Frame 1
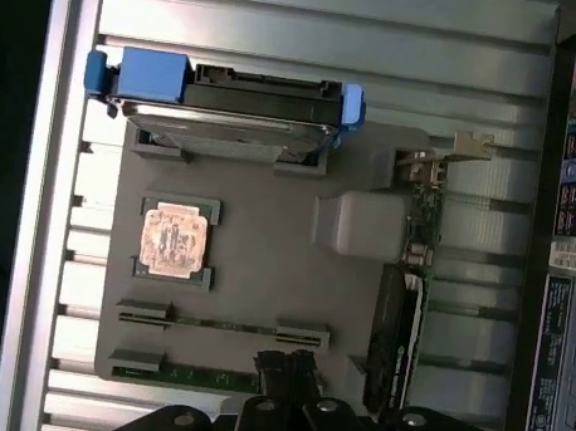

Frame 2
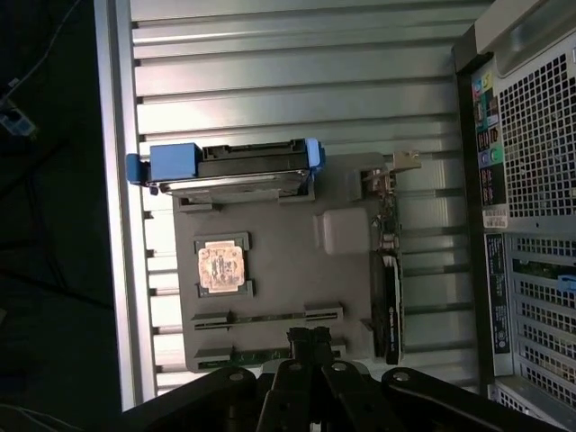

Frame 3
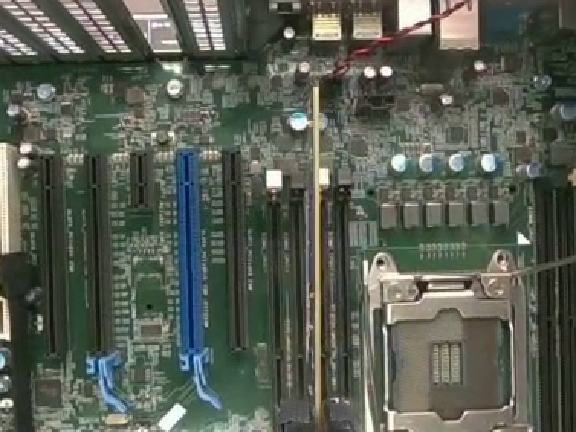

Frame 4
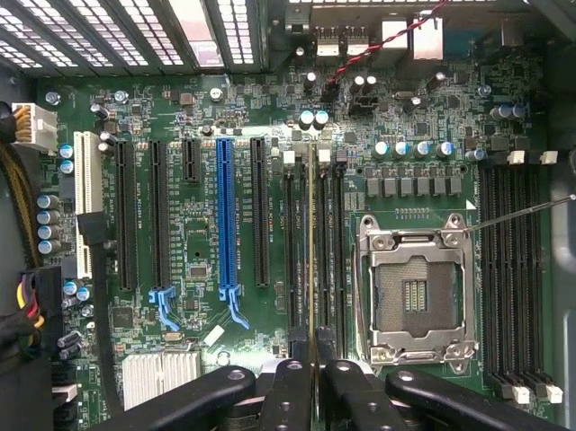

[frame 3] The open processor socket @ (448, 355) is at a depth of 28.0 cm.
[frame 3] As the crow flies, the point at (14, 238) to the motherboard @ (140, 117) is 7.8 cm.
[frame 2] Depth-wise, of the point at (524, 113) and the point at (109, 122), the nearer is the point at (524, 113).
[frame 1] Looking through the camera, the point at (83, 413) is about 35.1 cm away.
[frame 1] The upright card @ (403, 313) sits 28.6 cm from the camera.
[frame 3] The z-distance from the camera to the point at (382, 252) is 28.1 cm.
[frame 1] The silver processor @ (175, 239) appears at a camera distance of 33.2 cm.
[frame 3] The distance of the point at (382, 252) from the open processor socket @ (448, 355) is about 5.6 cm.
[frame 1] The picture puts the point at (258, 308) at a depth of 35.0 cm.
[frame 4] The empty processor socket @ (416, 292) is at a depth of 22.4 cm.
